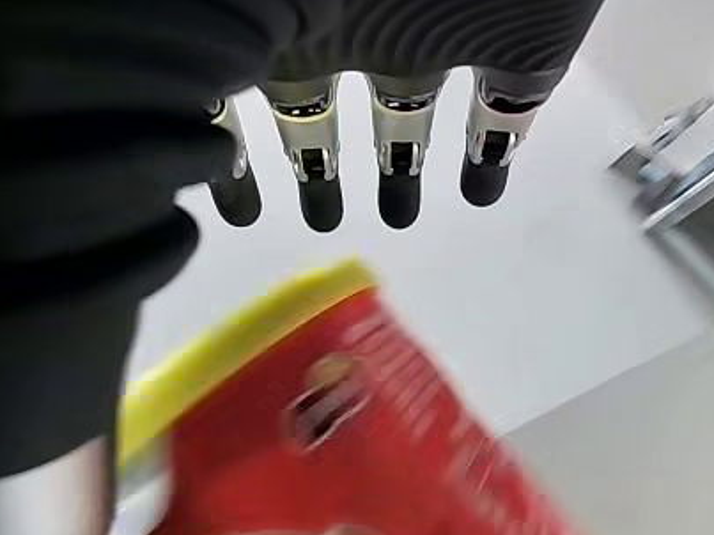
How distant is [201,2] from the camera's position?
0.161 feet

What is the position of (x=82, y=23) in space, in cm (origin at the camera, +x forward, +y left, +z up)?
(4.3, 2.1, 1.9)

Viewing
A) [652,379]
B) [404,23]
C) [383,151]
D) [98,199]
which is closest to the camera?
[98,199]

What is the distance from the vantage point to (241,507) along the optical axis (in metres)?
0.10

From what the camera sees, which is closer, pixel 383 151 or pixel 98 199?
pixel 98 199

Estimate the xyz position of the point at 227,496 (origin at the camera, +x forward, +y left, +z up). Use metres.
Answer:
(0.101, 0.023, -0.041)

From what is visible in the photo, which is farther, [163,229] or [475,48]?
[475,48]

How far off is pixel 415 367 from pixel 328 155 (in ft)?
0.20

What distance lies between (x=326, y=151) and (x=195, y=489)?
3.20 inches

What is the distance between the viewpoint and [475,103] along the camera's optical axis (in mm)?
114

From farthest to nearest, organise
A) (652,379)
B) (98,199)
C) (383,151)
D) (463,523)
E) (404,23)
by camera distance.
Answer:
(652,379) → (383,151) → (463,523) → (404,23) → (98,199)

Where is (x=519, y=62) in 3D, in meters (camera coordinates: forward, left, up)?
(0.087, -0.026, 0.033)

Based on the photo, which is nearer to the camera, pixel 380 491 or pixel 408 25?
pixel 408 25

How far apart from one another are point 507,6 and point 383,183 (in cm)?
8.2

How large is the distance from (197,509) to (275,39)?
0.264 feet

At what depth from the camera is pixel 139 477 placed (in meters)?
0.10

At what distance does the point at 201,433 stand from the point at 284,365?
2.0 cm

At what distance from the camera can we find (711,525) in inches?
12.37

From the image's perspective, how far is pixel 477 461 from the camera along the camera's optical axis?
0.325ft

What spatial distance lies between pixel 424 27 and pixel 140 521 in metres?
0.09

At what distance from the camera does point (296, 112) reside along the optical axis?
124 millimetres

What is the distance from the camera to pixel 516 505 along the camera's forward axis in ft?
0.31

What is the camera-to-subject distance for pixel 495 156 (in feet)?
0.43
